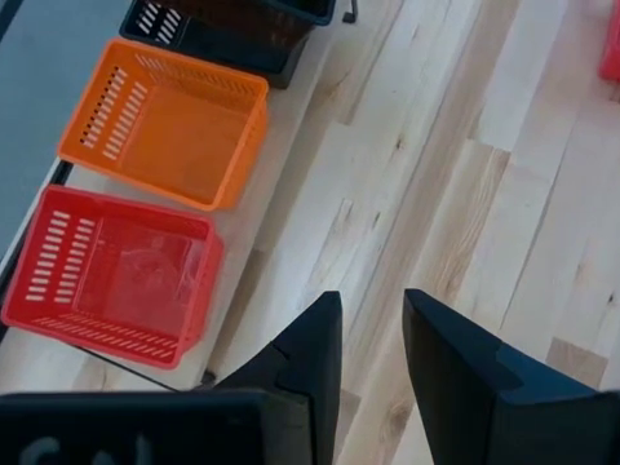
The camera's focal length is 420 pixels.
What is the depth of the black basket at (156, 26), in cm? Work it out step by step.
Physical size ≈ 15.7 cm
Opposite edges: (123, 23), (297, 64)
Size in pixels = √((297 - 123)² + (64 - 23)²) = 179 px
Depth = focal length × physical size / size in pixels = 420 × 15.7 / 179 = 36.8 cm
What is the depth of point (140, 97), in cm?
39.2
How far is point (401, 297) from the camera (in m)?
0.383
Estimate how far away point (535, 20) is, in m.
0.416
